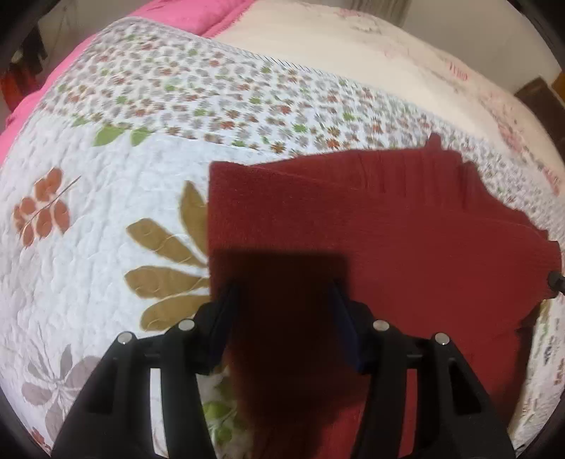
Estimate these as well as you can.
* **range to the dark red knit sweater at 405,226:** 15 centimetres
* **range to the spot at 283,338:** 12 centimetres
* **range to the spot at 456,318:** 15 centimetres
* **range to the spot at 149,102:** 16 centimetres
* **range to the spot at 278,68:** 21 centimetres
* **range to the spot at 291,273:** 13 centimetres
